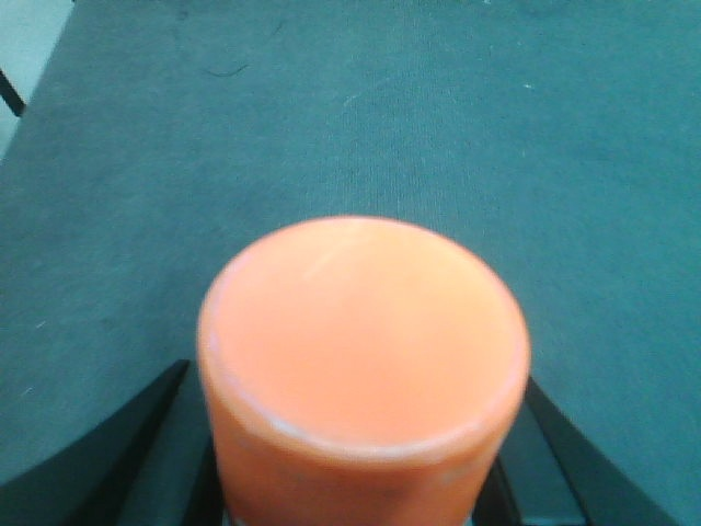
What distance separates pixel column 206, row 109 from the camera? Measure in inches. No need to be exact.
18
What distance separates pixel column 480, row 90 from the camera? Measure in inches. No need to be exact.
17
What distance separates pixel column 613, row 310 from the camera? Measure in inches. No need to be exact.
13
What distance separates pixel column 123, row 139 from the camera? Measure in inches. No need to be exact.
17
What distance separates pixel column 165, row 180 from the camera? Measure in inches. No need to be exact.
16
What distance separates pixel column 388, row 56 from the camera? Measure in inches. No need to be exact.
18
